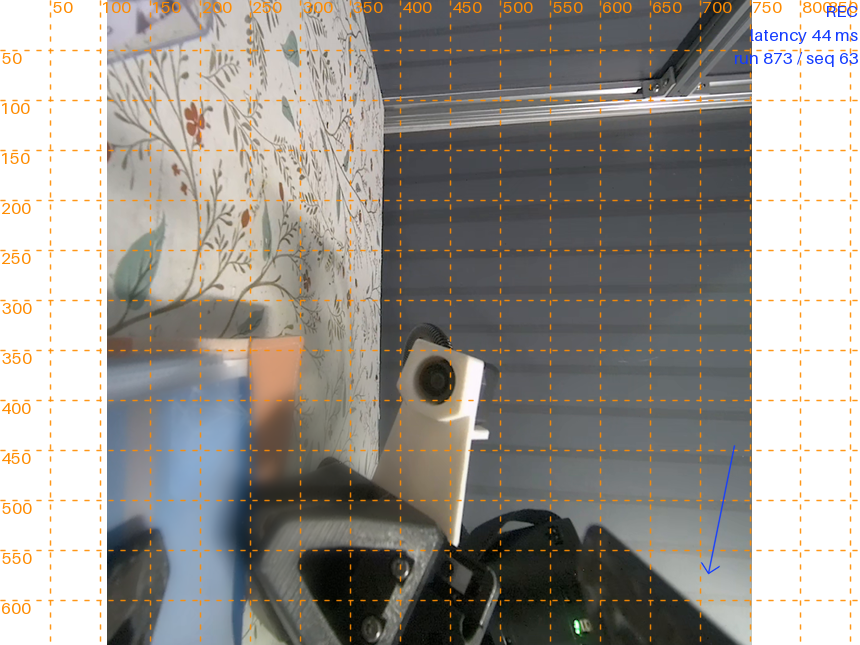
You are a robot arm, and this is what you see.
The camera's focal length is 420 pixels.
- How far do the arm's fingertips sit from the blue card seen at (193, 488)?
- 2.0in.
